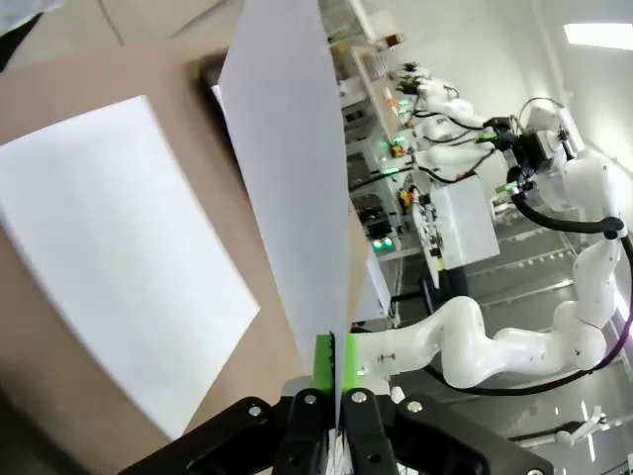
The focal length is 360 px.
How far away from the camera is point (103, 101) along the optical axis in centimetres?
29.2

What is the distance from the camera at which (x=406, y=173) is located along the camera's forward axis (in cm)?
243.4

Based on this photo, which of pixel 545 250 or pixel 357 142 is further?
pixel 545 250

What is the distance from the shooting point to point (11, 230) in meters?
0.19

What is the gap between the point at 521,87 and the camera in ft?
13.08

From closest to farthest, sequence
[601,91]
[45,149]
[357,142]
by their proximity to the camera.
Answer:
[45,149], [357,142], [601,91]

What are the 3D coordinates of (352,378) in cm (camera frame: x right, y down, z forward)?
(1.2, 4.6, 11.5)

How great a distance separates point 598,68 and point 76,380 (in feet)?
13.61

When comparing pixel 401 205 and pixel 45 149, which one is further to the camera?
pixel 401 205

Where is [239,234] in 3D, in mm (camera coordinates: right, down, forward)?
(-100, -10, 458)

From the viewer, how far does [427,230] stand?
101.67 inches

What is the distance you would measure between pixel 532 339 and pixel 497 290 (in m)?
4.20

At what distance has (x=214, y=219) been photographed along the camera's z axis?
41.6cm

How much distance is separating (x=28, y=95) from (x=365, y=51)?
7.482 feet

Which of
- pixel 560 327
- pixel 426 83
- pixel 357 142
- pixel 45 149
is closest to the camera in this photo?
pixel 45 149

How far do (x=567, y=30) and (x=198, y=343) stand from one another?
3907mm

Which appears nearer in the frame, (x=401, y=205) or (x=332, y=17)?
(x=401, y=205)

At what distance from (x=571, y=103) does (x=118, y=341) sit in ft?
14.82

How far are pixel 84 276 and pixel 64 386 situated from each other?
90 millimetres

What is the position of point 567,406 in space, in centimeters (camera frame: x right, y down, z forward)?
(263.9, 172.6, 281.5)

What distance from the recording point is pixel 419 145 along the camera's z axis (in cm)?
272.7

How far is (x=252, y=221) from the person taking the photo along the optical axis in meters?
0.49

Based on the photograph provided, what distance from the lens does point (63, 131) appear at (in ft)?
0.81
